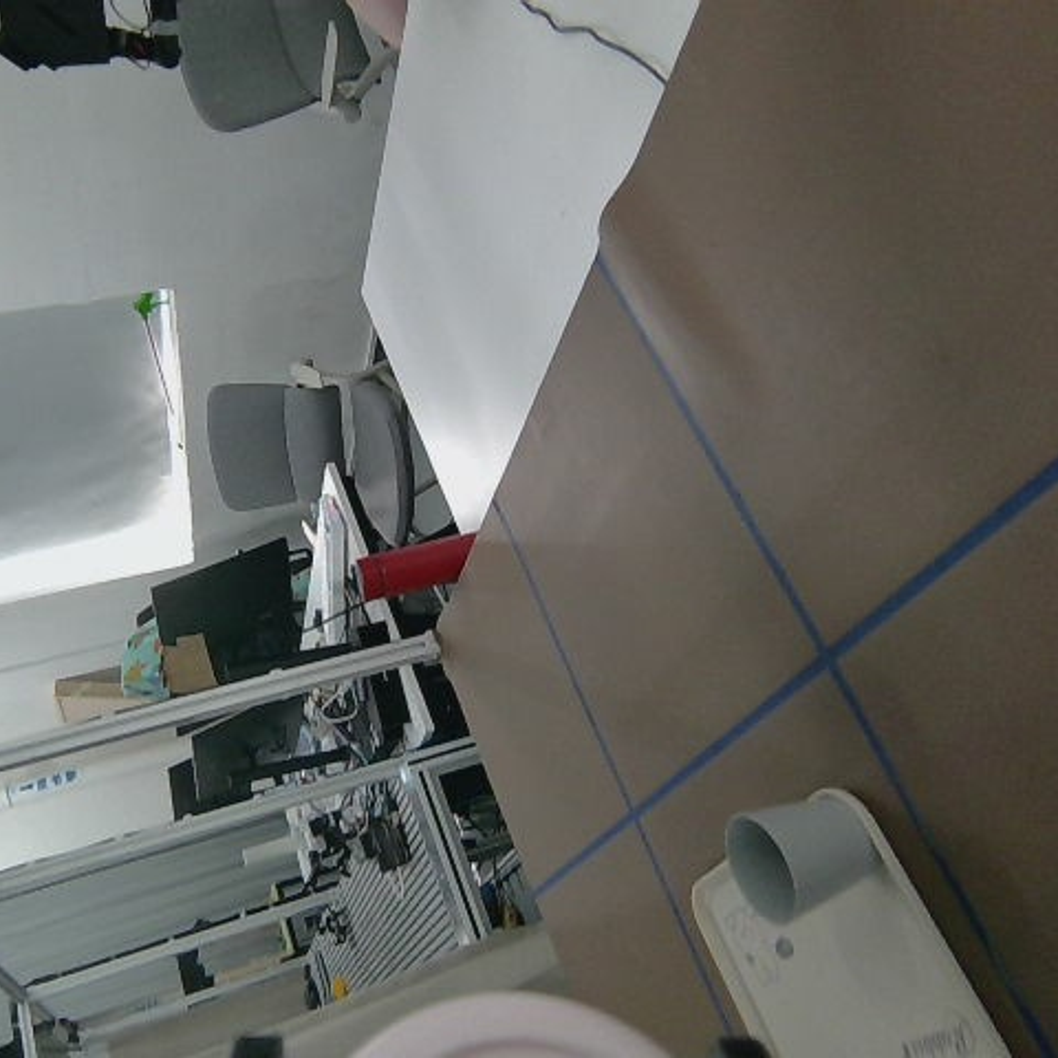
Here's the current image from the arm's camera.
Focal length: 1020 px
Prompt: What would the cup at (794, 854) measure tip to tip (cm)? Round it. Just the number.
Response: 10

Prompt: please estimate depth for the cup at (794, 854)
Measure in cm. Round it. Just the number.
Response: 72

